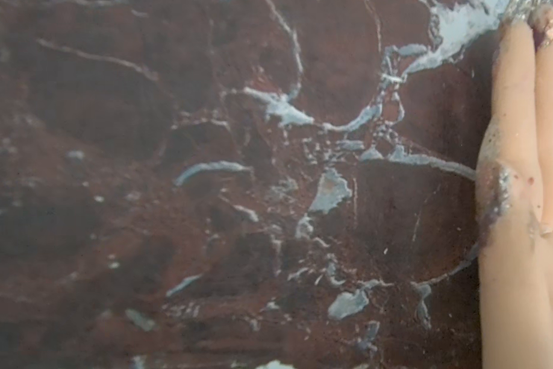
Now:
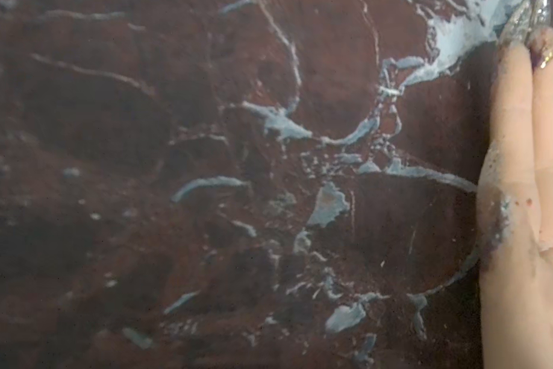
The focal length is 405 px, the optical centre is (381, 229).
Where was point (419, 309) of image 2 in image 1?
[423, 298]
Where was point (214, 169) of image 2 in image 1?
[216, 154]
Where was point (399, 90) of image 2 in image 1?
[402, 77]
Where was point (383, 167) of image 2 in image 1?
[386, 155]
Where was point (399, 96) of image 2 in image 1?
[402, 83]
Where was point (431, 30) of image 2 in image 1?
[433, 18]
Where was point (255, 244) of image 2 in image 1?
[257, 229]
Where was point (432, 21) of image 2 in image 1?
[435, 9]
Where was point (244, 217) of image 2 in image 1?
[246, 202]
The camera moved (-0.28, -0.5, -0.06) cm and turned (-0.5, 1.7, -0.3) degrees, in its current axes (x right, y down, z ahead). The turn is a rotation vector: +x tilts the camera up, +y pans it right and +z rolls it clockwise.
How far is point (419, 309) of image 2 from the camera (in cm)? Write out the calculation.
Same point in image 1: (423, 298)
Lens distortion: small
With the camera's turn undone = (423, 298) rotated by (0.5, -1.7, 0.3) degrees = (410, 294)
Parallax in y = 294 - 309 = -15 px
Pixels from centre = 294 - 229 = 65 px
Depth = (focal length × move down - pixels from centre × move ahead) / parallax = (405 × (-0.5) - 65 × (-0.06)) / (-15) = (-202.5 - (-3.9)) / (-15) = -198.6 / (-15) = 13.2 cm
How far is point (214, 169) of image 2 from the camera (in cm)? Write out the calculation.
Same point in image 1: (216, 154)
Lens distortion: small
With the camera's turn undone = (216, 154) rotated by (0.5, -1.7, 0.3) degrees = (202, 148)
Parallax in y = 148 - 169 = -21 px
Pixels from centre = 148 - 229 = -81 px
Depth = (focal length × move down - pixels from centre × move ahead) / parallax = (405 × (-0.5) - (-81) × (-0.06)) / (-21) = (-202.5 - 4.86) / (-21) = -207.36 / (-21) = 9.9 cm
